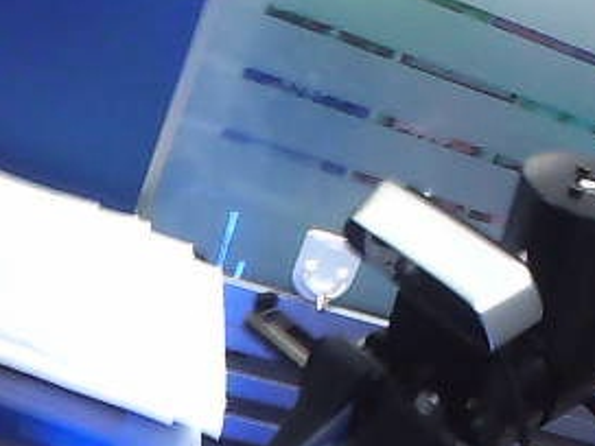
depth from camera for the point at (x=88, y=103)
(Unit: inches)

31.5 inches

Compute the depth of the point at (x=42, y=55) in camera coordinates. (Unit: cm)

77.8 centimeters

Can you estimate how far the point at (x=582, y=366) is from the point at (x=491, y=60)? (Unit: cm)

54.4 centimeters

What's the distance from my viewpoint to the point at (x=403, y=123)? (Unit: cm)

92.5 centimeters

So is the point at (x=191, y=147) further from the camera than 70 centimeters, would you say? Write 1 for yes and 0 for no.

1

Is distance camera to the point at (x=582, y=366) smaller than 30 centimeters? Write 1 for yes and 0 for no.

0

